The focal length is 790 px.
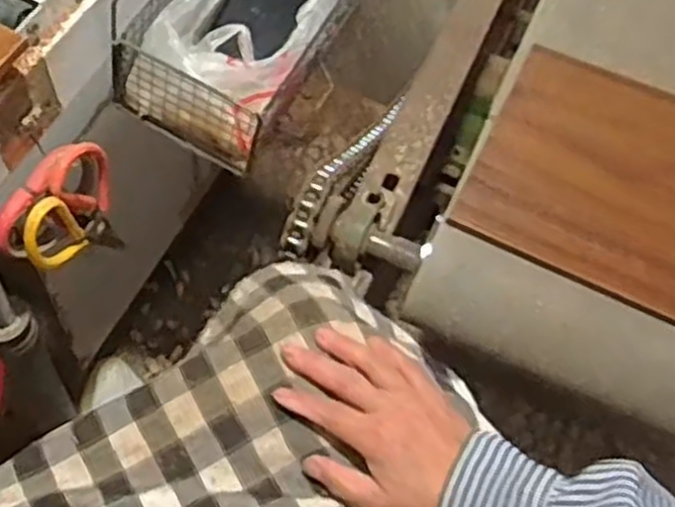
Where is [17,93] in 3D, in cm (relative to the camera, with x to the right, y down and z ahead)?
(-21.8, -10.8, 50.9)

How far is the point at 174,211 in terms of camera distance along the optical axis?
52.12 inches

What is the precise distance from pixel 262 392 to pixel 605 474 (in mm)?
229

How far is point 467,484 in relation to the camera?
1.722 feet

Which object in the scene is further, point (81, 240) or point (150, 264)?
point (150, 264)

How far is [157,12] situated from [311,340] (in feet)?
0.958

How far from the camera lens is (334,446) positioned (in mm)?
560

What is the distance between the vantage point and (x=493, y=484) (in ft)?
1.721

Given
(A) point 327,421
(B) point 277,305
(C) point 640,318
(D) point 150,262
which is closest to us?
(A) point 327,421

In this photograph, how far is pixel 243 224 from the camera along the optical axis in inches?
60.94

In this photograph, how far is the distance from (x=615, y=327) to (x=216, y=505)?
0.364 meters

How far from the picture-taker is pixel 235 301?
67.2 centimetres

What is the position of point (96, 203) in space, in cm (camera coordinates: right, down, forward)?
(-20.4, -4.2, 64.4)

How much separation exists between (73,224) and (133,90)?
122 mm

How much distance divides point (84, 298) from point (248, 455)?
759 millimetres

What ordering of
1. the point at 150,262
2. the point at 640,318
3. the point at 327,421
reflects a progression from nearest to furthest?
the point at 327,421 → the point at 640,318 → the point at 150,262

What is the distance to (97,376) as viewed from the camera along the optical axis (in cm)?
98.4

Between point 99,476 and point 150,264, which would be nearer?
point 99,476

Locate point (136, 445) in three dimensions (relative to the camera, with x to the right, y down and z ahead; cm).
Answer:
(-15.2, 14.2, 59.2)

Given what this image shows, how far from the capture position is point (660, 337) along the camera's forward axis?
2.290 ft

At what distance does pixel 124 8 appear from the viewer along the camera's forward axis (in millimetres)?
583

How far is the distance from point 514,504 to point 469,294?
0.751 feet

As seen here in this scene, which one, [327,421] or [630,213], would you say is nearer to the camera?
[327,421]
